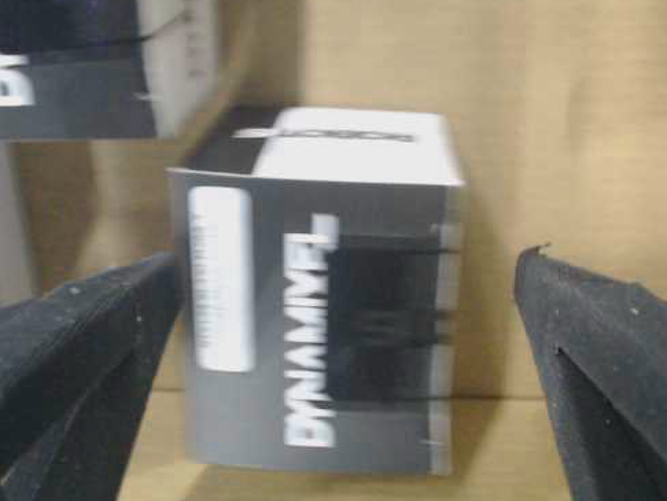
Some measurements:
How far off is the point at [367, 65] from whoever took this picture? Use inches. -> 7.6 in
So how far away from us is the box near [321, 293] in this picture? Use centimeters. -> 16.0 cm
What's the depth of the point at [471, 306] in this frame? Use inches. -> 8.3 in
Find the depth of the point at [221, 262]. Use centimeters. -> 15.9 cm
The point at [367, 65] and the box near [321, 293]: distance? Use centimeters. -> 5.9 cm
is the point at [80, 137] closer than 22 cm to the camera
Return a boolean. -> True
